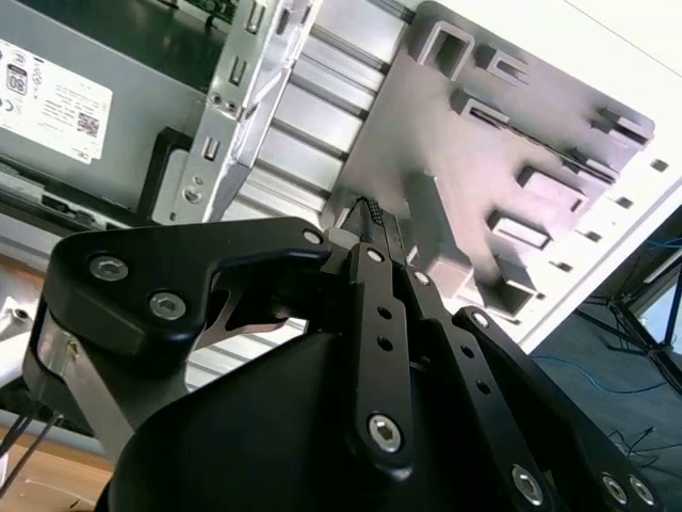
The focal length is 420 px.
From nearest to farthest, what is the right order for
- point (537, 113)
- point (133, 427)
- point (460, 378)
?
point (133, 427) < point (460, 378) < point (537, 113)

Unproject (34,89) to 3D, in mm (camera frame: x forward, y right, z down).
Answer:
(198, -145, -77)

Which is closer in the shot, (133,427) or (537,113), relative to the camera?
(133,427)

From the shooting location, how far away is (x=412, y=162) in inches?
14.29

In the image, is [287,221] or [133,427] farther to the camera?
[287,221]

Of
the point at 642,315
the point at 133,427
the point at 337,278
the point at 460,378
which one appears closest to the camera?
the point at 133,427

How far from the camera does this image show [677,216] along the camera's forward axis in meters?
1.26

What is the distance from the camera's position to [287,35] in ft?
0.70

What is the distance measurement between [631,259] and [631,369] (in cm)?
53.9

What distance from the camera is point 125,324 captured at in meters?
0.07

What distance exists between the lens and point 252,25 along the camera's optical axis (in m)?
0.17

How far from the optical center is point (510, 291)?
1.348 feet

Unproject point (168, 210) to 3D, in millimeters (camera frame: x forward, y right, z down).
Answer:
(214, -87, -21)

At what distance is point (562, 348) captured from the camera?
157.1 centimetres

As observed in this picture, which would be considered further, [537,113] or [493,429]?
[537,113]

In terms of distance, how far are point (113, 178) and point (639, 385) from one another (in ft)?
6.65

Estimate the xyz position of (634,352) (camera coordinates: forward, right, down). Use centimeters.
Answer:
(125.3, 88.5, 30.0)

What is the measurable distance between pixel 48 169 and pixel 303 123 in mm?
195

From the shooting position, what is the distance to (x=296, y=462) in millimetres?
62

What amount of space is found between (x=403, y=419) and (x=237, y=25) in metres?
0.16

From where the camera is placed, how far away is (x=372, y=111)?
1.123ft

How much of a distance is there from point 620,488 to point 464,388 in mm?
35
